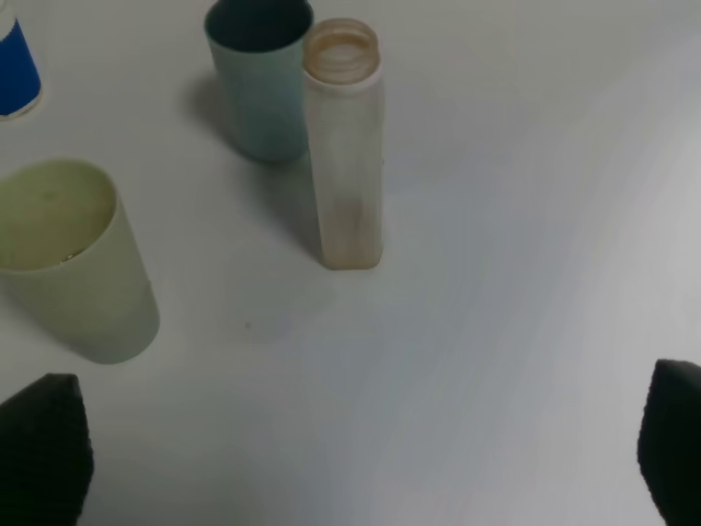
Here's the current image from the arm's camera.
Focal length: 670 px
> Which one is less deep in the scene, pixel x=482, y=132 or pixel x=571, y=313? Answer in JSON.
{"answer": "pixel x=571, y=313"}
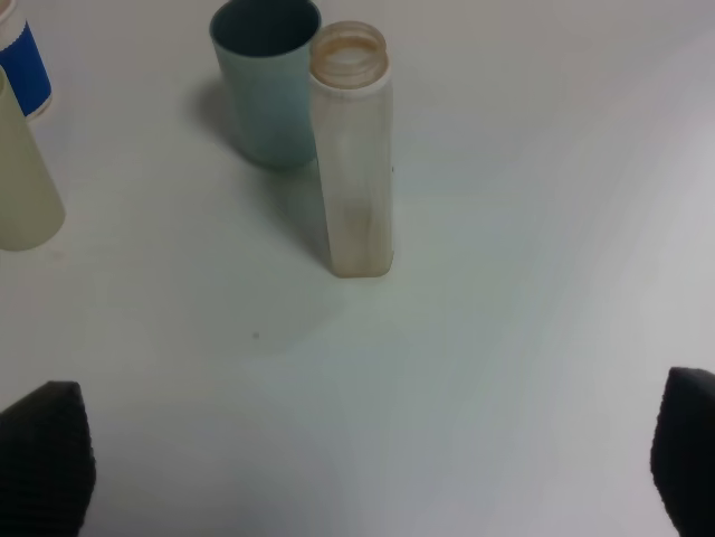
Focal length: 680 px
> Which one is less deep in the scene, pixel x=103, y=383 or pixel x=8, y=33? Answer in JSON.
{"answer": "pixel x=103, y=383"}
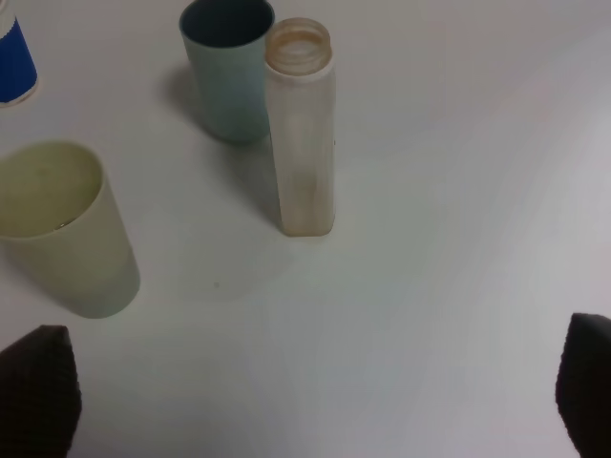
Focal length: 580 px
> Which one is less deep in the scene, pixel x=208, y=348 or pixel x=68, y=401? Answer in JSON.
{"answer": "pixel x=68, y=401"}
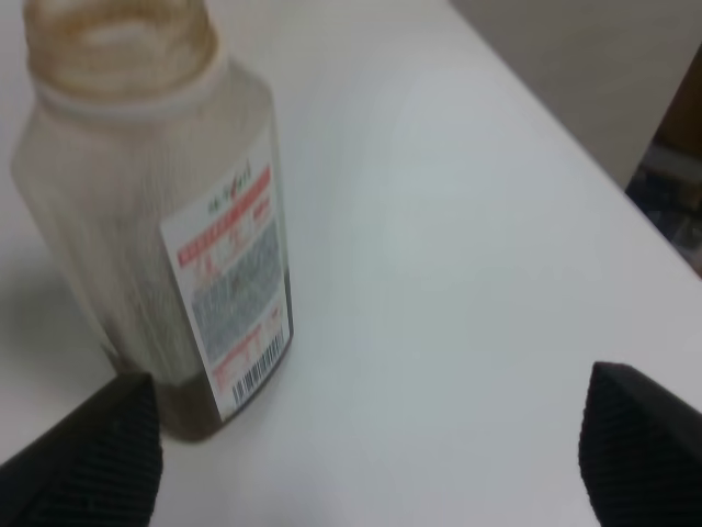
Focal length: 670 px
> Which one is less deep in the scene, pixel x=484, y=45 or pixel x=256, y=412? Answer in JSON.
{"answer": "pixel x=256, y=412"}
